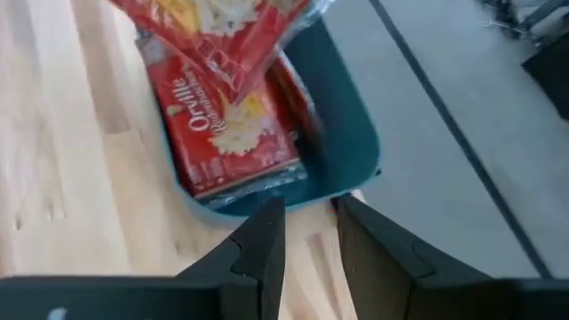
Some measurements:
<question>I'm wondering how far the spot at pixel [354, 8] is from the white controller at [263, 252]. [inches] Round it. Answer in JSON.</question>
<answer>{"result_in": null}</answer>
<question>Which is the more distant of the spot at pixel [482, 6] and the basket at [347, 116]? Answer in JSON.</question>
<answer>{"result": "spot at pixel [482, 6]"}</answer>
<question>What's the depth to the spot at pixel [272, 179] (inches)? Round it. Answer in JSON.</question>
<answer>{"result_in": 13}</answer>
